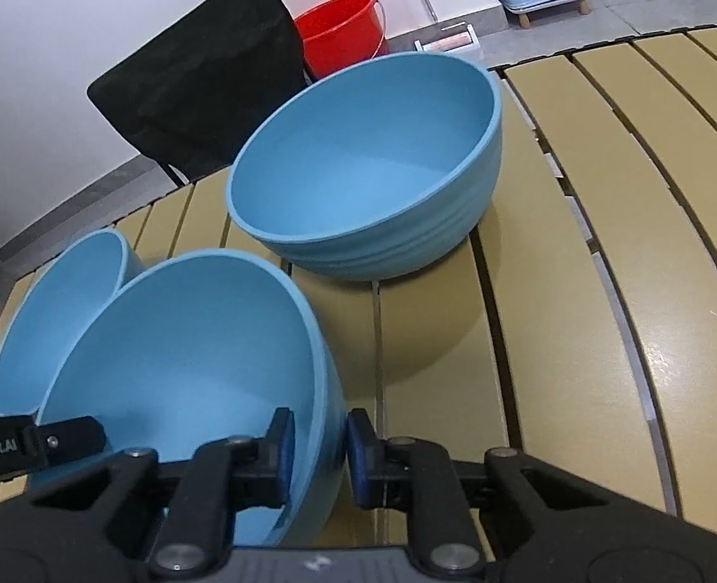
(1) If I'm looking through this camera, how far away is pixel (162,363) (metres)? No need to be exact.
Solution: It's about 0.19 m away.
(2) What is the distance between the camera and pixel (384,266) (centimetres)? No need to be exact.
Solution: About 21 cm from the camera.
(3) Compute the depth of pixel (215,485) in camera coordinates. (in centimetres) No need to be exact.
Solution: The depth is 7 cm.
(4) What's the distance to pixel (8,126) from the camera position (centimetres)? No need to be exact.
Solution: Looks like 154 cm.
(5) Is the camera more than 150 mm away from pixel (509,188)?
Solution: yes
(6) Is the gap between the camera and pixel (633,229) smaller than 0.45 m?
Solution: yes
